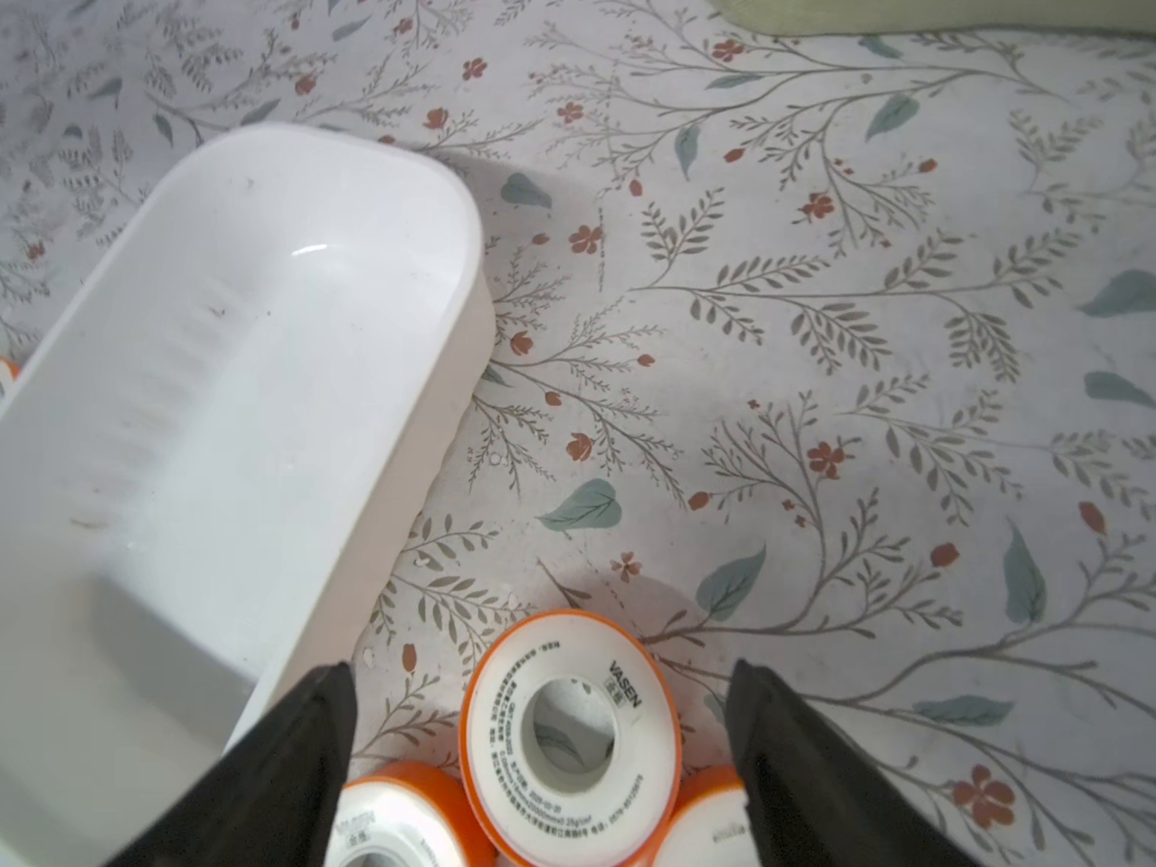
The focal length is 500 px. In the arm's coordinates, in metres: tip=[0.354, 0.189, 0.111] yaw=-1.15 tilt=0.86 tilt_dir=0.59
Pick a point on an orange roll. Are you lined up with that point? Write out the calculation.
Orange roll: at (569, 738)
Spot straight below the gripper: (588, 667)
Error right in the picture ≈ -0.010 m
Error up in the picture ≈ -0.024 m
Picture right, in the arm's axes = (cos(yaw), sin(yaw)) = (cos(-1.15), sin(-1.15)) = (0.408, -0.913)
Picture up, in the arm's axes = (-sin(yaw), cos(yaw)) = (0.913, 0.408)
Move = error right * picture right + error up * picture up = -0.010 * (0.408, -0.913) + (-0.024) * (0.913, 0.408) = (-0.026, -0.001) m
New position = tip + move = (0.354, 0.189) + (-0.026, -0.001) = (0.328, 0.188) m
Distance to move = sqrt((-0.026)^2 + (-0.001)^2) = 0.026 m
Lined up (within 0.02 m)? 0.026 >= 0.02, so no
